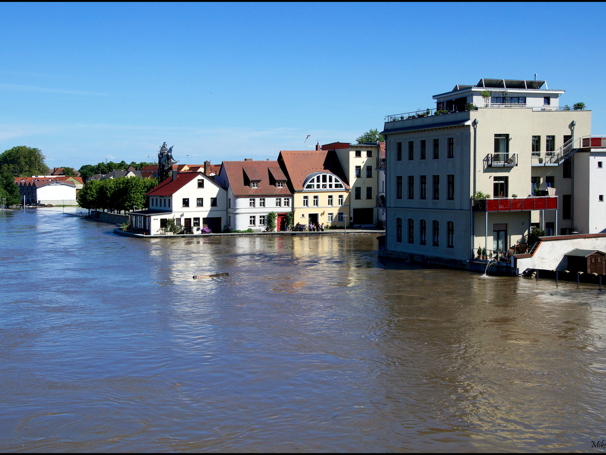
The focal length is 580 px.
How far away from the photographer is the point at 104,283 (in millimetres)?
34139

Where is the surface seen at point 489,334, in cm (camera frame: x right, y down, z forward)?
(723, 413, 2243)

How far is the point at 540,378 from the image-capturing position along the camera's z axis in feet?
57.0

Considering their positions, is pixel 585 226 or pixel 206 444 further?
pixel 585 226

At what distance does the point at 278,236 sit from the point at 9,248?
2695 centimetres

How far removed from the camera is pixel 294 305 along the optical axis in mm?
27794

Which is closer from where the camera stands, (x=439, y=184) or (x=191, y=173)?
(x=439, y=184)

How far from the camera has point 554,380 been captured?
1721 centimetres

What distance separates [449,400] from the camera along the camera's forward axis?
15.9 metres

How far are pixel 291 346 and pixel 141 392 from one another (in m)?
6.08

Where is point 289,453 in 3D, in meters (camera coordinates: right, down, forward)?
(-0.30, 5.13, 13.09)

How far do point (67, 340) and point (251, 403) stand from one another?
9.71m

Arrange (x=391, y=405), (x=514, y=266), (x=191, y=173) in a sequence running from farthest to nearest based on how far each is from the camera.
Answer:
(x=191, y=173), (x=514, y=266), (x=391, y=405)

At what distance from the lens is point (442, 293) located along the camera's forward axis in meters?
30.7

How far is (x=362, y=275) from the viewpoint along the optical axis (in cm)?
3704

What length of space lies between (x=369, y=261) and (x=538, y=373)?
85.9 feet

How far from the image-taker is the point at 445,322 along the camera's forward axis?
2434 cm

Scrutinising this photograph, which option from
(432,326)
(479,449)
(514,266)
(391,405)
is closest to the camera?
(479,449)

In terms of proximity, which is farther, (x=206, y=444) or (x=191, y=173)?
(x=191, y=173)

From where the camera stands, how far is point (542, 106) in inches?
1848

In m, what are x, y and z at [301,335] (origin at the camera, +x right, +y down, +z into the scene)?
(-0.04, 4.18, 22.33)

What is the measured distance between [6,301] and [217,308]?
36.4ft

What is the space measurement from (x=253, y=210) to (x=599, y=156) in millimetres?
38117
